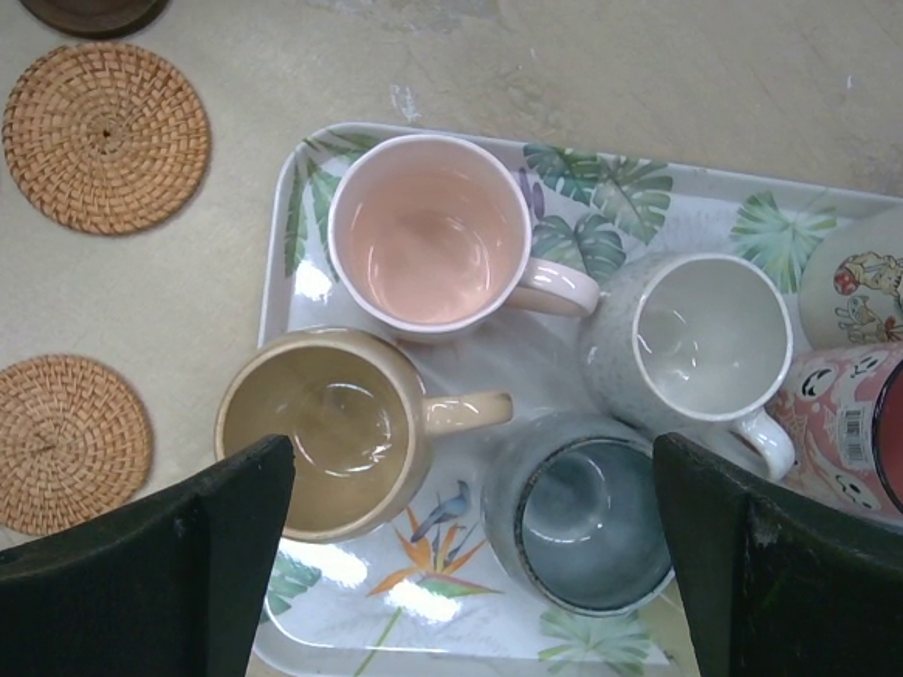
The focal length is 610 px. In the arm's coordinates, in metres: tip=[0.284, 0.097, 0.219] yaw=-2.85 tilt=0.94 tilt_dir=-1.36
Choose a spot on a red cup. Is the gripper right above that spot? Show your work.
Red cup: at (871, 414)
Where the gripper would land: (445, 427)
Gap right in the picture ≈ 0.175 m
Gap up in the picture ≈ 0.006 m
Picture right, in the arm's axes = (cos(yaw), sin(yaw)) = (cos(-2.85), sin(-2.85)) = (-0.958, -0.287)
Picture up, in the arm's axes = (-sin(yaw), cos(yaw)) = (0.287, -0.958)
Move = gap right × picture right + gap up × picture up = 0.175 × (-0.958, -0.287) + 0.006 × (0.287, -0.958) = (-0.166, -0.056) m
Target = tip + move = (0.284, 0.097) + (-0.166, -0.056) = (0.118, 0.041) m
Length of the move = √((-0.166)² + (-0.056)²) = 0.175 m
Lined up (within 0.02 m)? 0.175 ≥ 0.02, so no
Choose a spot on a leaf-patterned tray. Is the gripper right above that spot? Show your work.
Leaf-patterned tray: at (409, 603)
Where the gripper would land: (445, 427)
Gap right in the picture ≈ -0.016 m
Gap up in the picture ≈ -0.104 m
Picture right, in the arm's axes = (cos(yaw), sin(yaw)) = (cos(-2.85), sin(-2.85)) = (-0.958, -0.287)
Picture up, in the arm's axes = (-sin(yaw), cos(yaw)) = (0.287, -0.958)
Move = gap right × picture right + gap up × picture up = -0.016 × (-0.958, -0.287) + (-0.104) × (0.287, -0.958) = (-0.015, 0.104) m
Target = tip + move = (0.284, 0.097) + (-0.015, 0.104) = (0.269, 0.201) m
Length of the move = √((-0.015)² + 0.104²) = 0.105 m
Lined up (within 0.02 m)? 0.105 ≥ 0.02, so no
